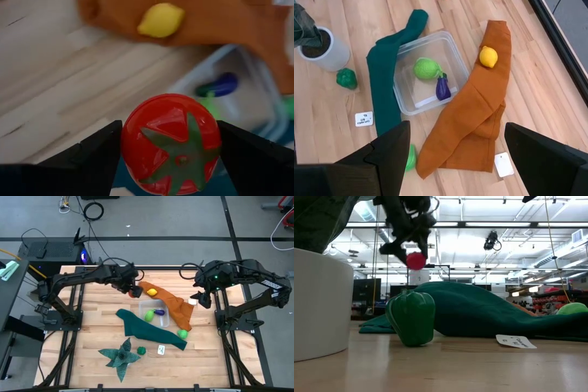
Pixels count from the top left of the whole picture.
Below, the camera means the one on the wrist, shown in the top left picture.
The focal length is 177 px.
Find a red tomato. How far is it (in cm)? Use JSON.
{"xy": [171, 143], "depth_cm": 8.1}
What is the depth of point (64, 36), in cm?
23.1
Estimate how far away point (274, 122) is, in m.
0.29
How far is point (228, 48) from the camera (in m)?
0.23
